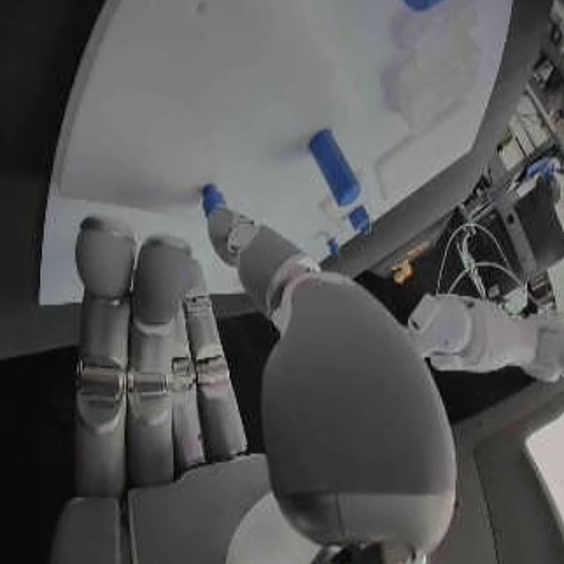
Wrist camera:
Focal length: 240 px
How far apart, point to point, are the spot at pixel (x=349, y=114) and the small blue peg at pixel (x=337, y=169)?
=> approx 4.6 centimeters
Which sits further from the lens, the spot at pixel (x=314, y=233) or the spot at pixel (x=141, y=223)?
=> The spot at pixel (x=314, y=233), it's more distant.
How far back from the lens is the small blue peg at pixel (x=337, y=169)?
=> That's 13.3 centimeters.
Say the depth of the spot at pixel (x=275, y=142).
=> Roughly 13.8 centimeters from the viewpoint.
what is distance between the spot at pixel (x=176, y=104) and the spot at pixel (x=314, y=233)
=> They're about 23.2 centimeters apart.
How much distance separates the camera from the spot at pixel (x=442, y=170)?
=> The spot at pixel (x=442, y=170) sits about 32.6 centimeters away.
